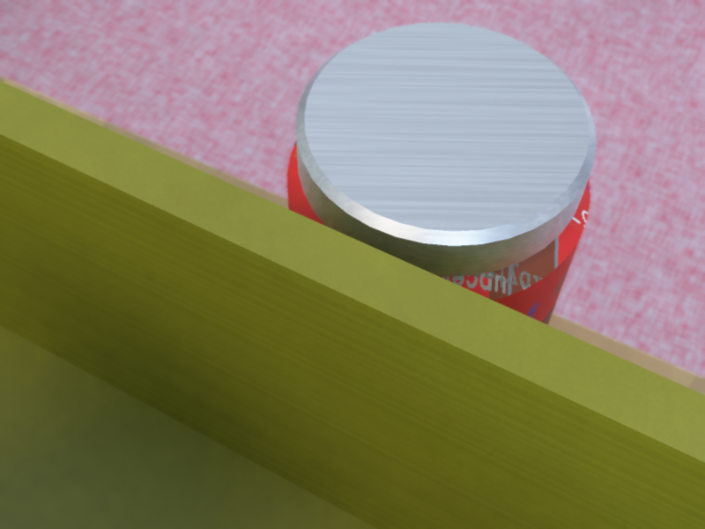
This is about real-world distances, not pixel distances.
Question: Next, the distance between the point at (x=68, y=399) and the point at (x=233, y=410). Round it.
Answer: ~7 centimeters

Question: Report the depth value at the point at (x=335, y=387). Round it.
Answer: ~20 centimeters

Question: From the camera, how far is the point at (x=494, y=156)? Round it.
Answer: ~19 centimeters

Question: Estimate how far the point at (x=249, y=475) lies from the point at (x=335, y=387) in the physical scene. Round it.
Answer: ~8 centimeters

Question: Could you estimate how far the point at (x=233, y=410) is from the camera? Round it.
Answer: ~24 centimeters

